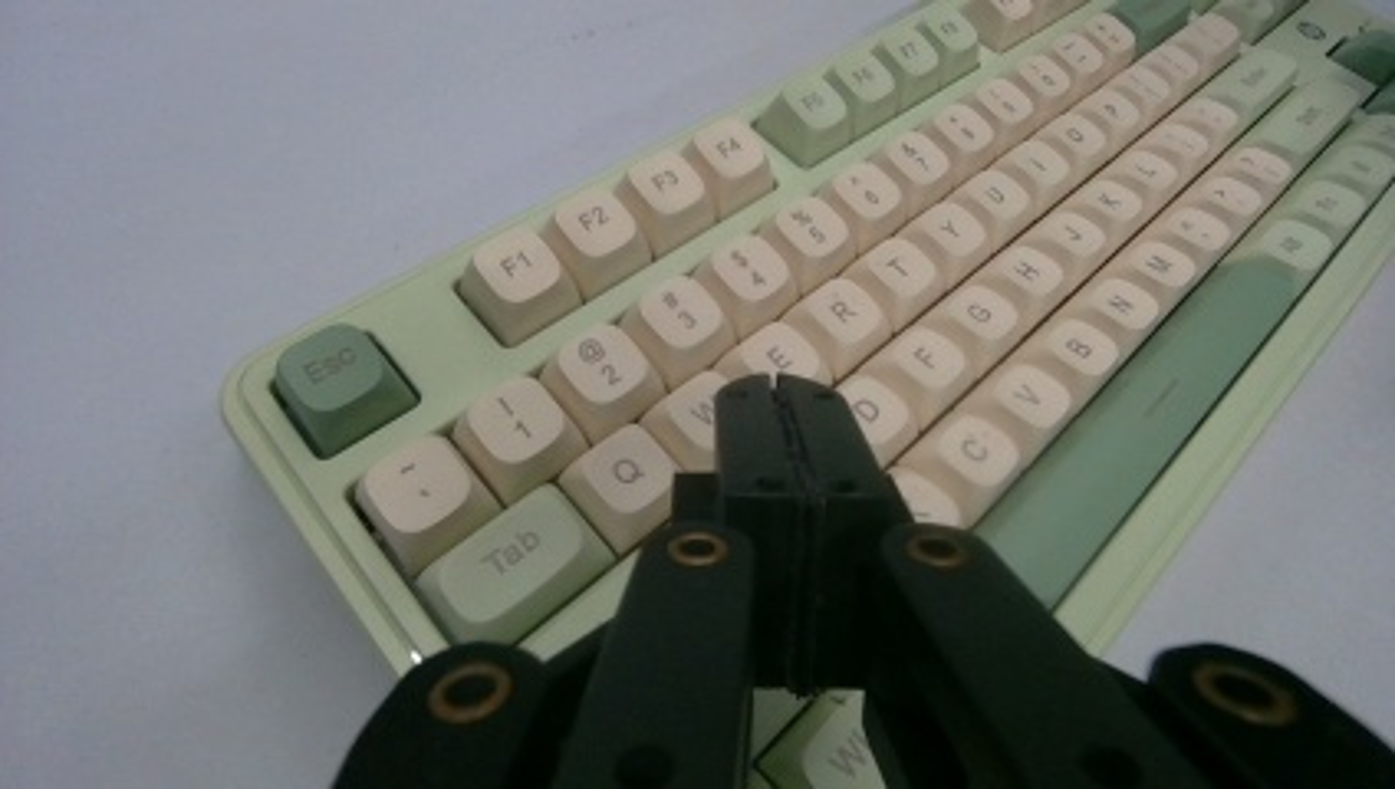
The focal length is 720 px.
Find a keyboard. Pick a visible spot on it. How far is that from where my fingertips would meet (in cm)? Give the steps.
Where the fingertips would meet: pixel (758, 442), depth: about 11.4 cm
Keyboard: pixel (1028, 225), depth: about 17.4 cm
Forward = object depth - fingertip depth = 17.4 - 11.4 = 6.0 cm
Right of the fingertips: about 7.1 cm
Down from the fingertips: about -4.9 cm
Straight-line distance = sqrt(forward^2 + right^2 + down^2) = sqrt(6.0^2 + 7.1^2 + (-4.9)^2) = 10.5 cm
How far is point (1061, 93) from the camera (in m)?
0.19
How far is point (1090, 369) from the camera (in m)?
0.14
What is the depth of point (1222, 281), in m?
0.17
